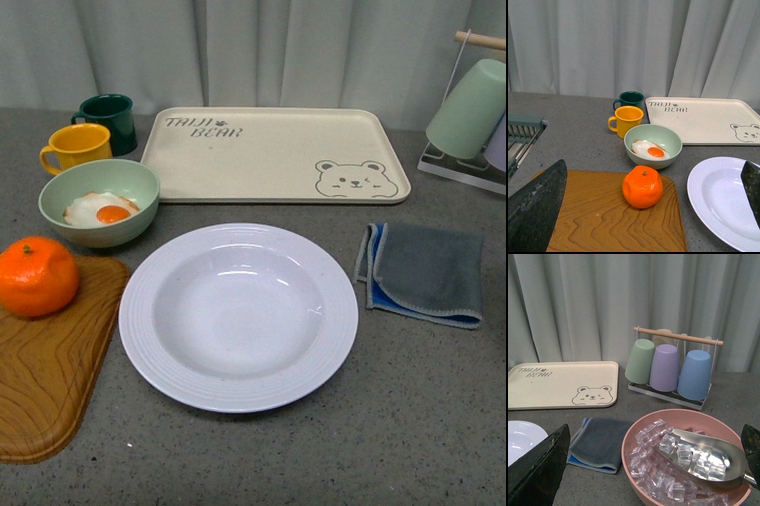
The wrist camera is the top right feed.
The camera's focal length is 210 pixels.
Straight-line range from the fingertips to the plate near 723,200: 37.7cm.
